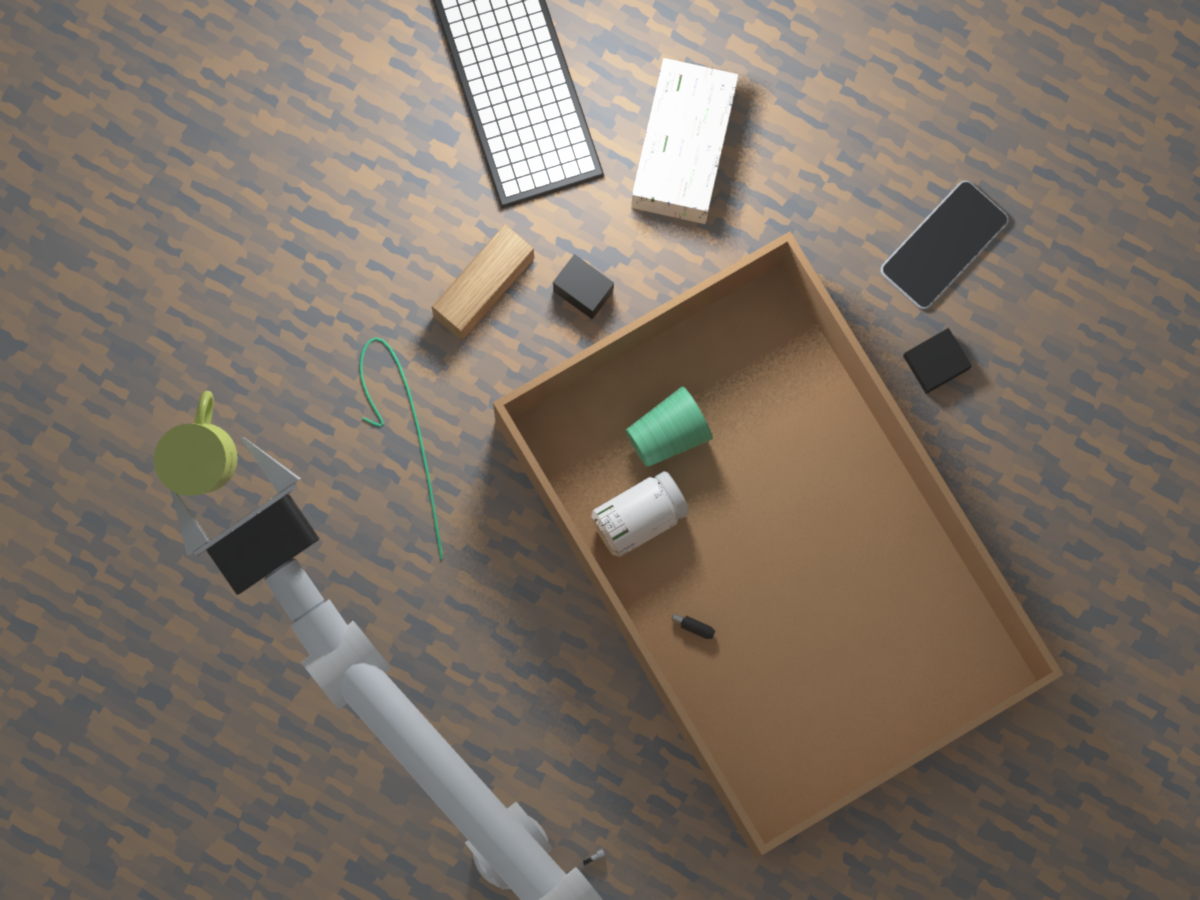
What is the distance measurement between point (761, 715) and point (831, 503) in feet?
0.870

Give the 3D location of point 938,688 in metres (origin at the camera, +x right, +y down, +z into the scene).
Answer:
(0.397, 0.280, 3.543)

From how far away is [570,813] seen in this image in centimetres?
351.6

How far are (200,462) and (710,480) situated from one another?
0.651 metres

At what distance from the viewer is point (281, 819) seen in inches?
138.22

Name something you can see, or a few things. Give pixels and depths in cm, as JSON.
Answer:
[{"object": "block", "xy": [583, 286], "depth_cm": 357.4}, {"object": "plug", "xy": [694, 626], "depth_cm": 353.6}]

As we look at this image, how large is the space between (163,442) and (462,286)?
1.565ft

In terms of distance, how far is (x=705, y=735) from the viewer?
11.582 feet

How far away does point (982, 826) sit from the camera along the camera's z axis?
11.544 ft

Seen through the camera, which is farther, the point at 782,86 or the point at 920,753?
the point at 782,86

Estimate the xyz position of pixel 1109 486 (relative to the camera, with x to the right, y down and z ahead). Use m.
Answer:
(0.605, 0.043, 3.590)

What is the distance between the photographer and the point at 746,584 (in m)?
3.561

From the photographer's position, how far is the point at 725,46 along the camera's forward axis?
3677 millimetres

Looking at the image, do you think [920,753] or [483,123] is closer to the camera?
[920,753]

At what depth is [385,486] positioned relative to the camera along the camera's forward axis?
358.0cm

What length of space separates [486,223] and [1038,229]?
66.5cm

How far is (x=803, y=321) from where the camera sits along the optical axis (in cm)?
361.7
